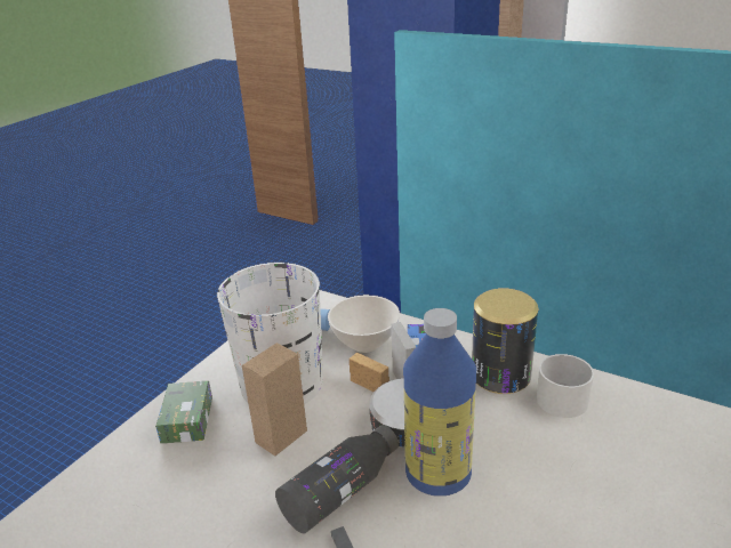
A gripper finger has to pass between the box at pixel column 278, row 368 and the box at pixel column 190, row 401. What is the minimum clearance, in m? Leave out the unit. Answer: 0.06
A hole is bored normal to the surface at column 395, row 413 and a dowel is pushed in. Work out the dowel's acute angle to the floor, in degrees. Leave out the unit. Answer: 90
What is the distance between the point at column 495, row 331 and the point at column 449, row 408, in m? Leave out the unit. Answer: 0.17
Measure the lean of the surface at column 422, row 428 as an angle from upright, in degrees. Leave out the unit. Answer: 0
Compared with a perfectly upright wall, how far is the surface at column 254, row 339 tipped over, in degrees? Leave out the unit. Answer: 2
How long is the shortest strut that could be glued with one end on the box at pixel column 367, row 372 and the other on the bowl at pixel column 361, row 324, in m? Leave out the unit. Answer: 0.02
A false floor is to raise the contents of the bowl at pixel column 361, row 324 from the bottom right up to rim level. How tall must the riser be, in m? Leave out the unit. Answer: 0.04
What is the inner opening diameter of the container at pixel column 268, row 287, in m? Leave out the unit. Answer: 0.11
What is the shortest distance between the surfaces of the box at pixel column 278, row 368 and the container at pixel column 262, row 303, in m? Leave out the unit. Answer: 0.01
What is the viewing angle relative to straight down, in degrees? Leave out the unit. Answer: 60
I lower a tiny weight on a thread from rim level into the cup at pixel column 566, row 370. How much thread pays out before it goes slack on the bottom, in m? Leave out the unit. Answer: 0.04
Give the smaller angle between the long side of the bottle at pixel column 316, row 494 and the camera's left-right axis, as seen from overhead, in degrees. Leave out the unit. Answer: 44
